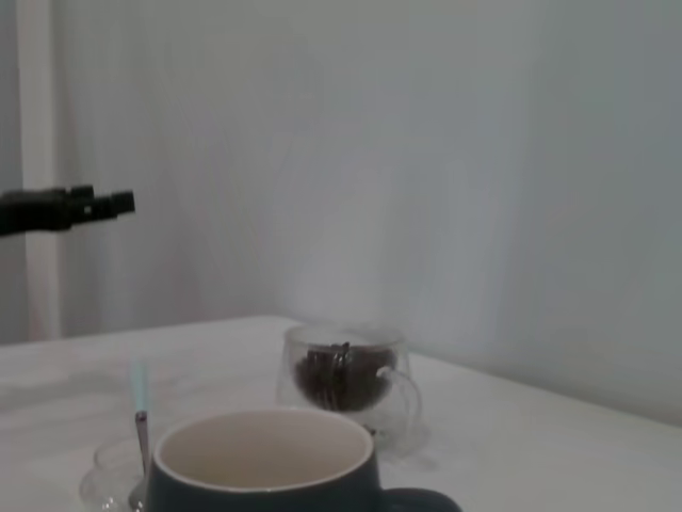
How far back from the lens is the spoon at <140, 410>? Answer in a sentence. The estimated depth of the spoon at <140, 410> from the camera is 43.0 cm.
Tell me whether the point at <183, 350> is closer to the camera than the point at <269, 326>. Yes or no? Yes.
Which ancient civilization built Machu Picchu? The Inca built Machu Picchu in the 15th century.
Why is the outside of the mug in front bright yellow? It isn't yellow; the outside of the front mug is a dark blue-grey.
Taking depth into account, what's the distance between the spoon at <140, 410> and the point at <639, 420>? Answer in a sentence. The Euclidean distance from the spoon at <140, 410> to the point at <639, 420> measures 38.5 cm.
How far is the point at <538, 207> to the point at <183, 350>? Answer in a sentence. A string stretched from the point at <538, 207> to the point at <183, 350> would measure 41.3 cm.
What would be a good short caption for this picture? Cups on a white table
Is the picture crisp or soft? Soft and slightly blurry
